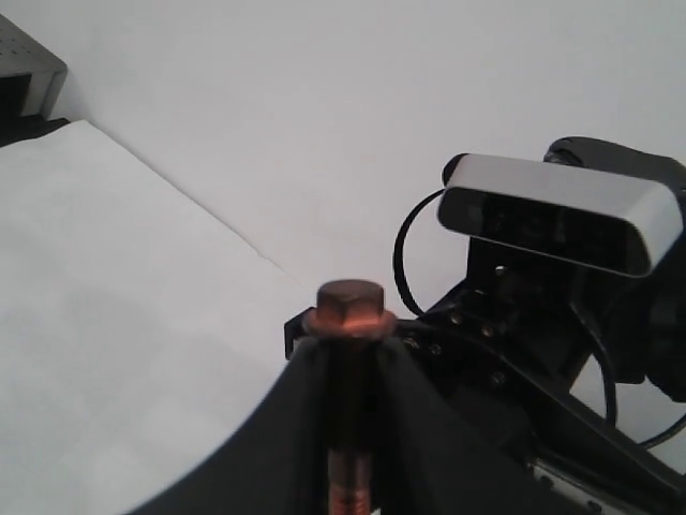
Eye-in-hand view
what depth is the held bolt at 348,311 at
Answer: 0.105 m from the camera.
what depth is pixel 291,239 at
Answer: 0.702 m from the camera.
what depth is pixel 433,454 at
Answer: 0.072 m from the camera.
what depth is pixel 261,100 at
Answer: 0.642 m from the camera.
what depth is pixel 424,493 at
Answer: 0.062 m from the camera.
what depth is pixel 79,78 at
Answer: 0.695 m from the camera.
